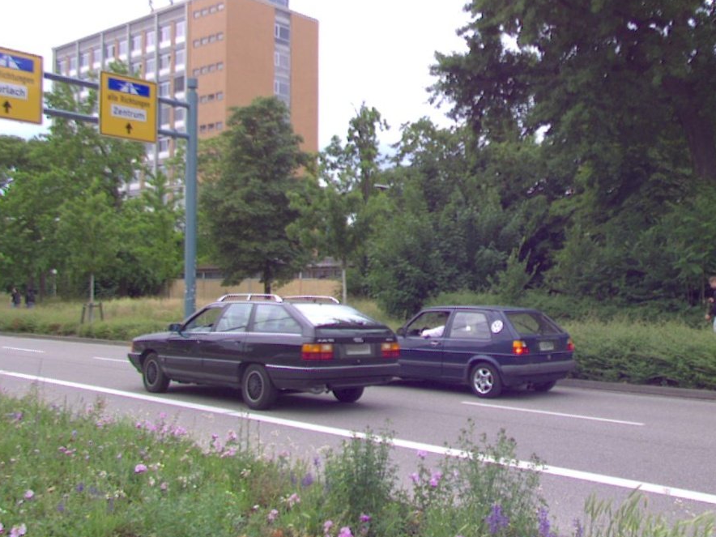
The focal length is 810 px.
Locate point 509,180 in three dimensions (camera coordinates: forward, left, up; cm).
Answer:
(3985, -766, 431)

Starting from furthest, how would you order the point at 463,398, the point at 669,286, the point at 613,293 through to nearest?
the point at 613,293 > the point at 669,286 > the point at 463,398

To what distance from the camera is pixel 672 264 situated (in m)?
18.6

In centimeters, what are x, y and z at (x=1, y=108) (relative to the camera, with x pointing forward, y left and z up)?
(2127, 872, 385)

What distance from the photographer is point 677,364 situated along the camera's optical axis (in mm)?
12268

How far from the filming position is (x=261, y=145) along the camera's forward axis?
142ft

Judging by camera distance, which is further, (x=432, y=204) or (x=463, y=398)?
(x=432, y=204)

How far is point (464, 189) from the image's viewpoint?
122ft

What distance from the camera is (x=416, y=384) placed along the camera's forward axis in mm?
9662

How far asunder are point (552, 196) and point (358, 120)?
45.1 ft

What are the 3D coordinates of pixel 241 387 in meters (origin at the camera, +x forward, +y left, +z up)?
(10.68, 1.46, -1.49)

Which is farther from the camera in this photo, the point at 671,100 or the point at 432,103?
the point at 432,103

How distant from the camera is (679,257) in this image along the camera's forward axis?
63.0 ft

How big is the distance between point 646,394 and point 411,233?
1785 cm

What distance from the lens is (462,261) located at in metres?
30.2

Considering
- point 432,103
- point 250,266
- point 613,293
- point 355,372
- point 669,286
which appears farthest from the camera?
point 250,266

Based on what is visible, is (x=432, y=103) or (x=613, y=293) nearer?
(x=613, y=293)

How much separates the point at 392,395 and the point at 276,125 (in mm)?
34230

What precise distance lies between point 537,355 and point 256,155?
35.0 m

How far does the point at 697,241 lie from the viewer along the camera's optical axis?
20.9m

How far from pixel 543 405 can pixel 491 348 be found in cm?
114

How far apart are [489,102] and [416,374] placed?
52.9ft

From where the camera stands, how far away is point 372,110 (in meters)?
45.4
